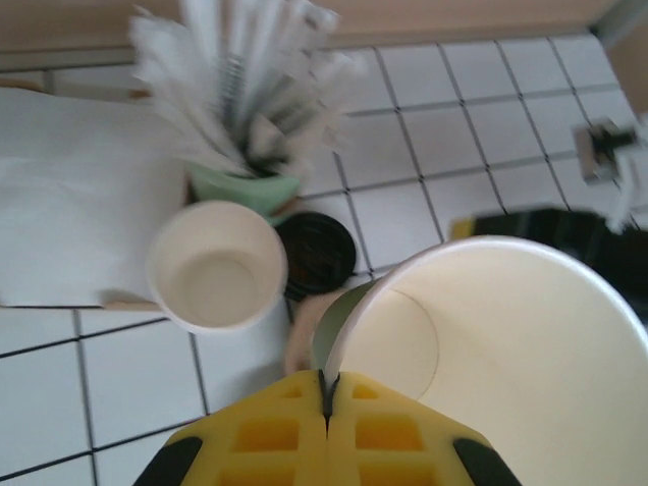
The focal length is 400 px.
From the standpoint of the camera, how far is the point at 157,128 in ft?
1.299

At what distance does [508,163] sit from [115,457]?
558 mm

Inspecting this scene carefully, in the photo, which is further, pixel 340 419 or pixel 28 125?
pixel 28 125

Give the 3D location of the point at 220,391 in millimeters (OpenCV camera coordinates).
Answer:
(-100, 143, 385)

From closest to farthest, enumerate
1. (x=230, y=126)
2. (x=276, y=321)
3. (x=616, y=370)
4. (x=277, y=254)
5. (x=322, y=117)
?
(x=616, y=370), (x=322, y=117), (x=277, y=254), (x=230, y=126), (x=276, y=321)

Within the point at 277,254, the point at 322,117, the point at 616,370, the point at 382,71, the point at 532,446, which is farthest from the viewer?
the point at 382,71

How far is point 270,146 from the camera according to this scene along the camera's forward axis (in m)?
0.288

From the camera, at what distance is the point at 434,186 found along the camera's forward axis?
505 mm

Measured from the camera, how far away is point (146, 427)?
1.190 feet

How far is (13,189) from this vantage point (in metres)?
0.357

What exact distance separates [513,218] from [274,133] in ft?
0.554

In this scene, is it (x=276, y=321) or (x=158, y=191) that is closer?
(x=158, y=191)

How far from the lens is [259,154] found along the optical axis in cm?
30.0

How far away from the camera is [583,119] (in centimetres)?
59.6

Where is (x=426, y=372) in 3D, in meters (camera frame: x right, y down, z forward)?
(0.044, 0.055, 0.171)

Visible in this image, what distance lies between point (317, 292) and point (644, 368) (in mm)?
303

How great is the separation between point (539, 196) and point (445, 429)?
550mm

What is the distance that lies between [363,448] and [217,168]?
0.776 ft

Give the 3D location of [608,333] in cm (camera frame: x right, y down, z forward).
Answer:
(7.4, 2.4, 10.4)

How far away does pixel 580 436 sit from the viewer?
0.374 feet

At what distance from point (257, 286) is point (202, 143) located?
14.8cm

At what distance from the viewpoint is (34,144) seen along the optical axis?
369 mm

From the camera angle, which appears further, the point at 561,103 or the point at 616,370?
the point at 561,103
